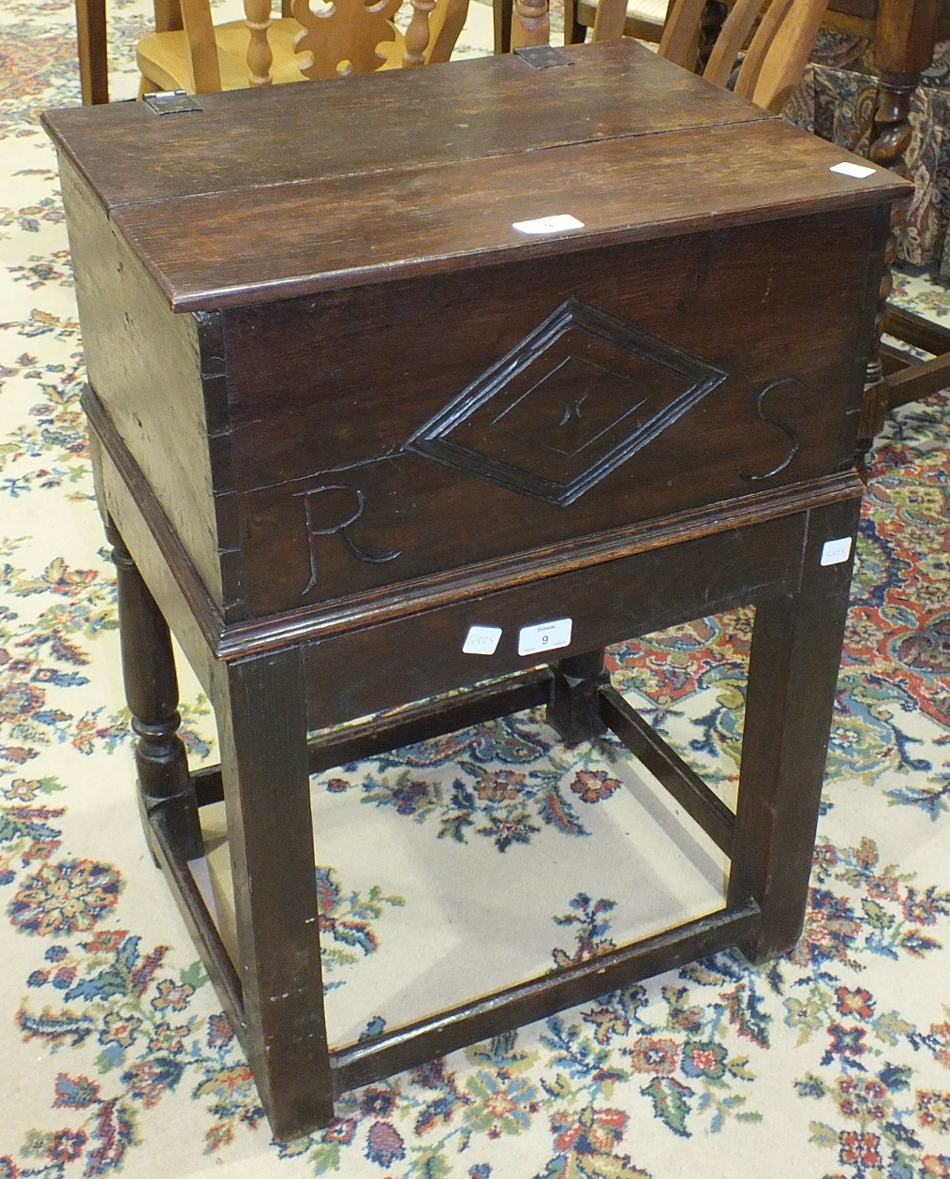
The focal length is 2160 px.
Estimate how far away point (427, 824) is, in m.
2.212
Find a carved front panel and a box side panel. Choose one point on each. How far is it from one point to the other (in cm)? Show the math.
Carved front panel: at (537, 401), depth ≈ 156.7 cm
Box side panel: at (145, 375), depth ≈ 160.2 cm
Gap across the image ≈ 28.9 cm
Depth gap = 160.2 − 156.7 = 3.5 cm
Straight-line distance = √(gap across the image² + depth gap²) = √(28.9² + 3.5²) = 29.1 cm
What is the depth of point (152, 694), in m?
2.011
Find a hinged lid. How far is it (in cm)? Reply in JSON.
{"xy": [438, 170], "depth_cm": 164.0}
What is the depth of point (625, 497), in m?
1.645
